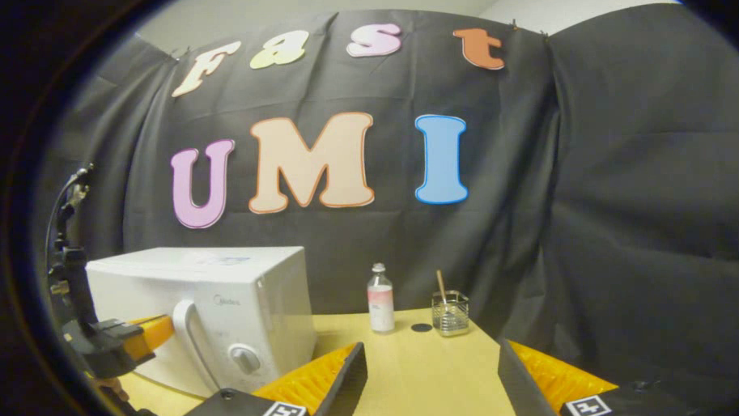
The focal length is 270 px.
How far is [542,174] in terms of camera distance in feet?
2.372

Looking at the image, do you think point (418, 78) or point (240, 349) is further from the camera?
point (418, 78)

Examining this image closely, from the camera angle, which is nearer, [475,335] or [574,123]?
[475,335]

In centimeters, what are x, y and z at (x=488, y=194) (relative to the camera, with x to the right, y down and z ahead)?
(34.8, -5.2, 71.2)

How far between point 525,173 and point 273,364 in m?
0.865

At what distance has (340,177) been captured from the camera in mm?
711

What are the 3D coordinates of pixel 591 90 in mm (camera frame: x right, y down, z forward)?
(694, -502, 556)

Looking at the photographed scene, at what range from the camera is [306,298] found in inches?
19.48

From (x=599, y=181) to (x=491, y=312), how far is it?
0.610m

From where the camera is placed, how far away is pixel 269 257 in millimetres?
386

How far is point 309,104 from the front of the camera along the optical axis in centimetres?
73.5

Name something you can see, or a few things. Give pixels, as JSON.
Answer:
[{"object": "handle", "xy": [188, 345]}]

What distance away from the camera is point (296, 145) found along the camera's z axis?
2.345ft

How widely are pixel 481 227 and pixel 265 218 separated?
62.4cm

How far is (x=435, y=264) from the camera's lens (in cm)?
71.3

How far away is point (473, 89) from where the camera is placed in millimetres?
739

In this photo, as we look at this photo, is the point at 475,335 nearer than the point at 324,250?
Yes

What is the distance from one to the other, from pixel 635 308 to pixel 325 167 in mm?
1023
